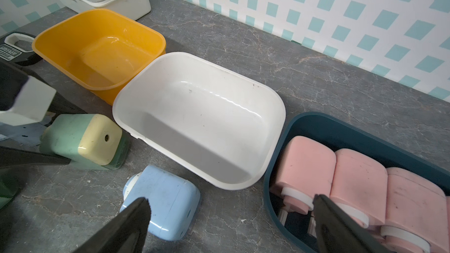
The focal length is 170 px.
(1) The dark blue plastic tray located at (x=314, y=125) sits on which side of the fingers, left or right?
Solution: right
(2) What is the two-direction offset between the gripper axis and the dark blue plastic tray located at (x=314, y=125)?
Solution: right 13.2 cm, then down 4.2 cm
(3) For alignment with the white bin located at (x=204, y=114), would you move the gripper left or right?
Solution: left
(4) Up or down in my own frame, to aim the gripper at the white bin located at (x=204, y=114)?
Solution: down
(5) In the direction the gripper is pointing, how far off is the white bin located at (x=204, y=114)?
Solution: roughly 22.0 cm
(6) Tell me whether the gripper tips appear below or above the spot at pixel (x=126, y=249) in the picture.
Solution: above
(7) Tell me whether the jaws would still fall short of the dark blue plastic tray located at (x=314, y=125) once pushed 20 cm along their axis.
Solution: no
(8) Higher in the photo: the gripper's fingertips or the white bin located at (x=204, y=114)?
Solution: the white bin located at (x=204, y=114)
